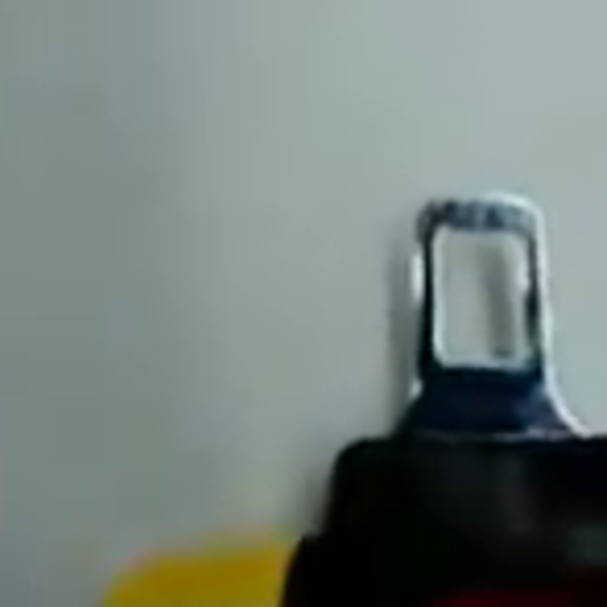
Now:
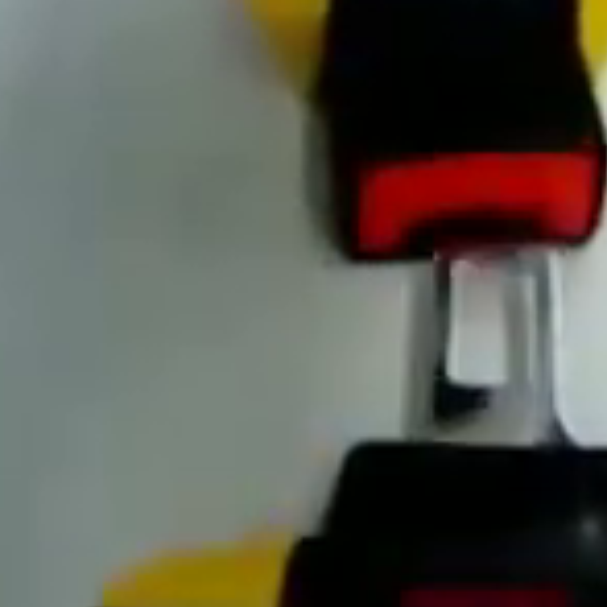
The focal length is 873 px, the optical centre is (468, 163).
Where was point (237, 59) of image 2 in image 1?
out of view
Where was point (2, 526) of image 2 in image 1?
out of view
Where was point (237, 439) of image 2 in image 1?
out of view
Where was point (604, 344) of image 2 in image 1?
out of view
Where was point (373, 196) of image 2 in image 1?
out of view
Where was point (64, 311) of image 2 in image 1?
out of view
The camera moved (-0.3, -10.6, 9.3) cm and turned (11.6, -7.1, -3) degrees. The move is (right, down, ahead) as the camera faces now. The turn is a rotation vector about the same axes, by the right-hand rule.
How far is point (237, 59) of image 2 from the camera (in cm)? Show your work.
Same point in image 1: out of view, so can't triangulate
Estimated depth ~ 20.2 cm
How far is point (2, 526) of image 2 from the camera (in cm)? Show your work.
Same point in image 1: out of view, so can't triangulate
Estimated depth ~ 12.8 cm
